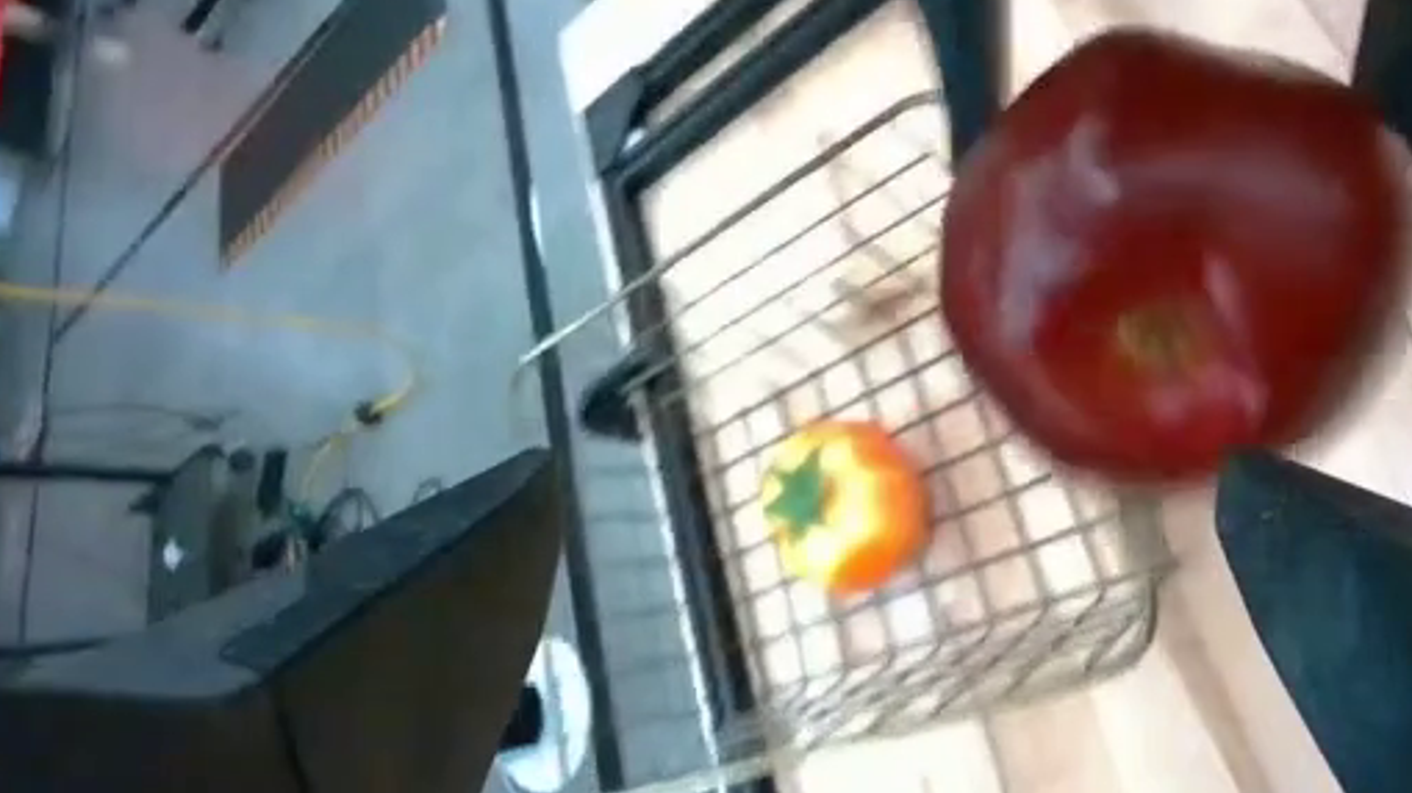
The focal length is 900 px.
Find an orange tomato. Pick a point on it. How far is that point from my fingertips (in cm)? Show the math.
Where the fingertips would meet: pixel (898, 487), depth ≈ 11.0 cm
Orange tomato: pixel (847, 503), depth ≈ 40.3 cm
Forward = object depth - fingertip depth = 40.3 - 11.0 = 29.3 cm
Right of the fingertips ≈ 0.4 cm
Down from the fingertips ≈ 5.9 cm
Total distance = √(forward² + right² + down²) = √(29.3² + 0.4² + 5.9²) = 29.9 cm
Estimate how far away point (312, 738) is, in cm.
6.2
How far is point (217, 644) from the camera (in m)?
0.061
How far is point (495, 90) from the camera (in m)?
2.382
